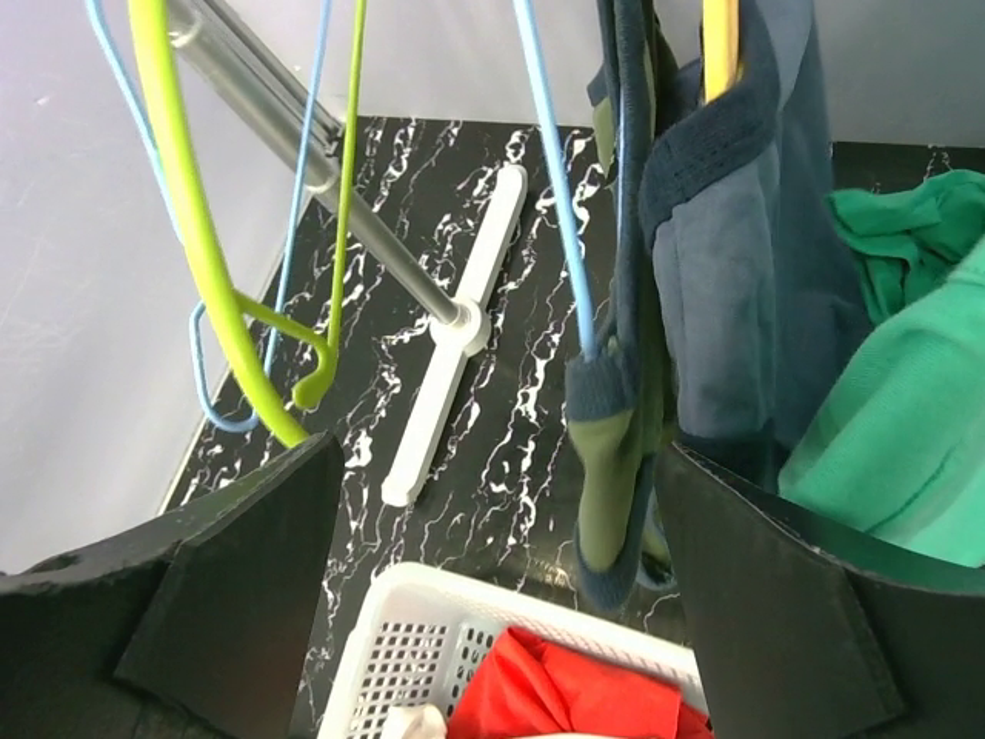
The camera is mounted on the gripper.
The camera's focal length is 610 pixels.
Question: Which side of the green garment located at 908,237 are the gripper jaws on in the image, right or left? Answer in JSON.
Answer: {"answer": "left"}

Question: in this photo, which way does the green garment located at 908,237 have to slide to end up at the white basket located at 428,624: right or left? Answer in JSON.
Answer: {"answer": "left"}

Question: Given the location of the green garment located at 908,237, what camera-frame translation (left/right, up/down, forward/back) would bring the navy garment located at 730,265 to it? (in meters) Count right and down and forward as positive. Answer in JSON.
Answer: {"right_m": 0.237, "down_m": -0.073, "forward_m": 0.292}

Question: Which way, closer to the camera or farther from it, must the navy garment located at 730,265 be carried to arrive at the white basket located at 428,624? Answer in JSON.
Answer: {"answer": "farther"}

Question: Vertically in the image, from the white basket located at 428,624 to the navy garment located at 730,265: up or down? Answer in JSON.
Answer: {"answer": "up"}

